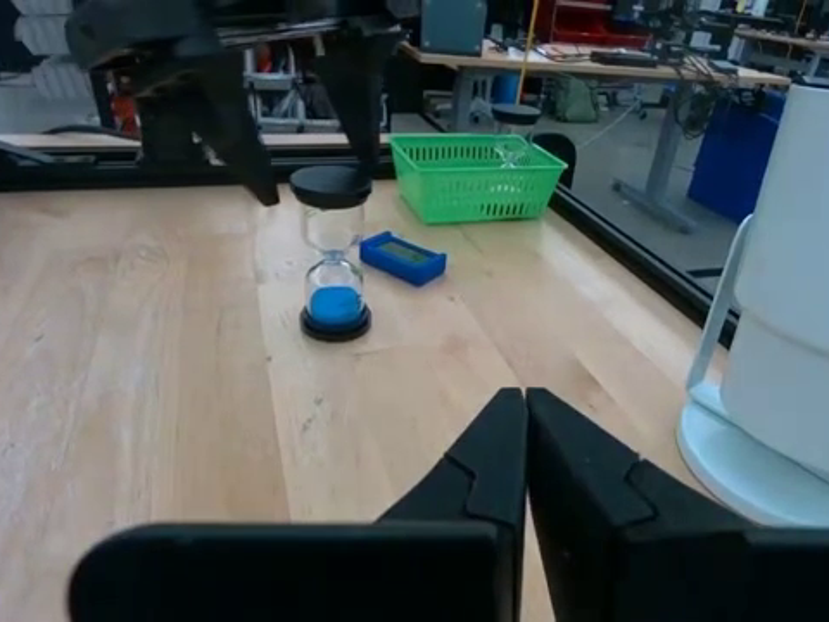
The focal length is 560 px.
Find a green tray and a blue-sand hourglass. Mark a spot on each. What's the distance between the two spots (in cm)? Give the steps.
Green tray: at (458, 189), depth ≈ 50.9 cm
Blue-sand hourglass: at (332, 189), depth ≈ 30.9 cm
Difference across the image ≈ 7.9 cm
Depth difference = 50.9 - 30.9 = 20.0 cm
Total distance = sqrt(difference across the image^2 + depth difference^2) = sqrt(7.9^2 + 20.0^2) = 21.5 cm
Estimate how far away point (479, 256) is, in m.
0.479
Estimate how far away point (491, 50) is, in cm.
217.2
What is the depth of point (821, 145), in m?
0.198
